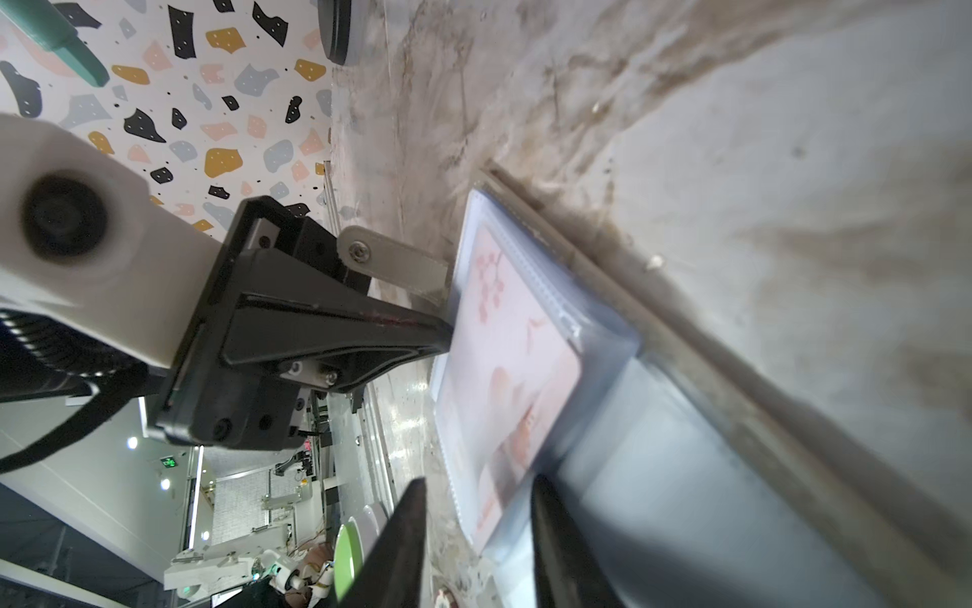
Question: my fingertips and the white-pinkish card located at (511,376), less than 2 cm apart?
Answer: No

